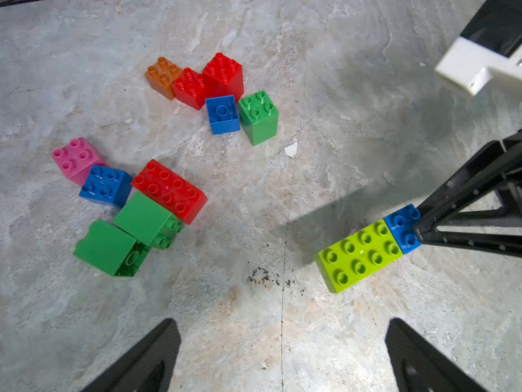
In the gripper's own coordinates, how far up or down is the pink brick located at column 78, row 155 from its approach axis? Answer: up: 1.1 inches
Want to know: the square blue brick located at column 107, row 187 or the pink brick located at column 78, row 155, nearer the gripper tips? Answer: square blue brick
